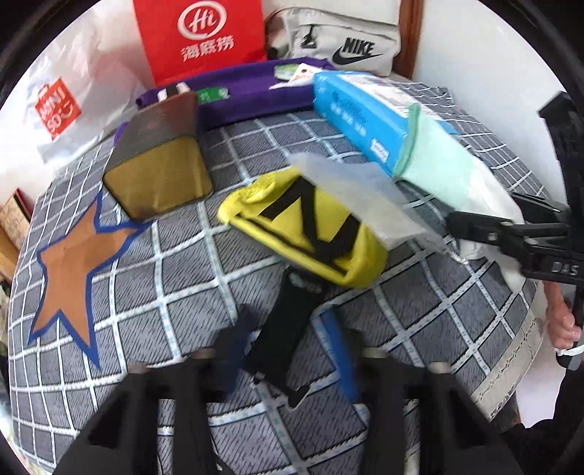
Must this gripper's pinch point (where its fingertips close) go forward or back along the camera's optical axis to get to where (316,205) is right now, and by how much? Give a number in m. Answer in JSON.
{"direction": "forward", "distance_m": 0.020}

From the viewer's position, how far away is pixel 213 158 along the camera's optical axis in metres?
0.20

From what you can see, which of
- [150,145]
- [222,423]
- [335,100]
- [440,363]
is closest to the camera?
[440,363]

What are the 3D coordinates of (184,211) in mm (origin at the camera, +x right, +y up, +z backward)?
(-83, 34, -164)

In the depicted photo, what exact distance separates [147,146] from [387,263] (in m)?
0.18

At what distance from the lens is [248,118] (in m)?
0.23

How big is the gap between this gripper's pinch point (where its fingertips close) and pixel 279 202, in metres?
0.07

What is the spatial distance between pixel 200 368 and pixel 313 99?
0.968ft

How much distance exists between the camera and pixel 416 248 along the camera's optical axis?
5.62 inches

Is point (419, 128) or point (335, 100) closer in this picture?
point (419, 128)

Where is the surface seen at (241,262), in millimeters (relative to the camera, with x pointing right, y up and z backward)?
(-30, -5, -140)

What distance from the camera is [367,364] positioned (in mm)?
71

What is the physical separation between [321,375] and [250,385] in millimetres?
38

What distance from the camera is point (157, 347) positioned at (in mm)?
110

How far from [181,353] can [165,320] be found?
0.02m

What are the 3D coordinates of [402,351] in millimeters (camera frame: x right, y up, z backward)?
(66, -57, -110)

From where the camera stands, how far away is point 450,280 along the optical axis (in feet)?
0.43

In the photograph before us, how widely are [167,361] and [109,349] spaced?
51 mm

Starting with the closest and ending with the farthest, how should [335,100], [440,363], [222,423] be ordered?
[440,363]
[222,423]
[335,100]

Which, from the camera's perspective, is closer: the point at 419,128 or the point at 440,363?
the point at 440,363

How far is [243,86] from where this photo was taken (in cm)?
30.3

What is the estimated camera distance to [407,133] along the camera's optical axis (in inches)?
5.23

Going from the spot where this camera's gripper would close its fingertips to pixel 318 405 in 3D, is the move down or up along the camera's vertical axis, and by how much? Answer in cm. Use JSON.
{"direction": "down", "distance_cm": 4.4}

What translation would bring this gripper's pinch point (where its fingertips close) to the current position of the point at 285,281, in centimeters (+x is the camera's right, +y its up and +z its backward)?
(-0.1, 1.9, -0.2)

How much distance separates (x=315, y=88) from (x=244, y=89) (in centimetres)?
15.1

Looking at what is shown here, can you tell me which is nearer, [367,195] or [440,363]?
[440,363]

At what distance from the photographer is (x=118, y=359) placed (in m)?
0.10
